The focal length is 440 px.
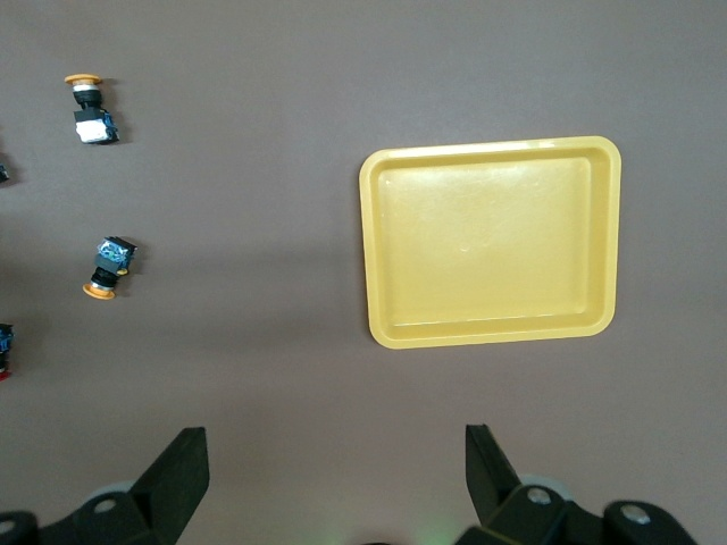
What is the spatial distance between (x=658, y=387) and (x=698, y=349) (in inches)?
3.07

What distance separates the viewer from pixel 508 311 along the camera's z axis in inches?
24.30

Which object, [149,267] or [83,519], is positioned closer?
[83,519]

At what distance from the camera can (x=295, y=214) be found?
59.0 centimetres

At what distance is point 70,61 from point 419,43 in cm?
44.2

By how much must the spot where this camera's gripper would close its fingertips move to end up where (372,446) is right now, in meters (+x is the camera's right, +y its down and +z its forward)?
(0.020, 0.199, 0.495)

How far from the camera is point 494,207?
0.589m

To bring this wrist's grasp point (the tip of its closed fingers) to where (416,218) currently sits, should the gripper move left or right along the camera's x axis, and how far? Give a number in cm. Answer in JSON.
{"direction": "right", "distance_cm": 7.8}

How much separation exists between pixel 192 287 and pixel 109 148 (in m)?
0.211

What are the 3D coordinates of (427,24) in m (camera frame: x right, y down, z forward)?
(0.077, -0.312, 0.544)

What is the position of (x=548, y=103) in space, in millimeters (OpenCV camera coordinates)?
(234, -220, 562)

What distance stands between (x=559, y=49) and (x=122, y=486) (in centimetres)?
86.9

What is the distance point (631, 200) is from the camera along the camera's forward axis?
58.7 cm

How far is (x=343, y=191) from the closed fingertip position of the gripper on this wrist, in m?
0.454

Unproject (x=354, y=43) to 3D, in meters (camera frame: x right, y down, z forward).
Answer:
(-0.014, -0.290, 0.548)

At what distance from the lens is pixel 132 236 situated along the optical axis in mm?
596

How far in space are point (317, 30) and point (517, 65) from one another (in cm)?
25.6

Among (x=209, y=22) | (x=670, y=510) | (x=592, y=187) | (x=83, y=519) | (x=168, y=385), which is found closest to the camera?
(x=83, y=519)

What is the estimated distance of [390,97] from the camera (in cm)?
56.1

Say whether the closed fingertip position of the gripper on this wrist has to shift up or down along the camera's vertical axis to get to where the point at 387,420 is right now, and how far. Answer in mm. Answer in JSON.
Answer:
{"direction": "down", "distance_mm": 157}

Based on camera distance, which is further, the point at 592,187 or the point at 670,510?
the point at 670,510

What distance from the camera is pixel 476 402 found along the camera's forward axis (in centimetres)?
64.4

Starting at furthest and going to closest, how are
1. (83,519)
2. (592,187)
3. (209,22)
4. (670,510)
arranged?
(670,510)
(592,187)
(209,22)
(83,519)

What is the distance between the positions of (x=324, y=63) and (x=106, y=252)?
0.374m

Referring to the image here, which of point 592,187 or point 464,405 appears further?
point 464,405

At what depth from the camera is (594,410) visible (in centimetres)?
64.7

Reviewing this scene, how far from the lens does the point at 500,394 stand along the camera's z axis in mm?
642
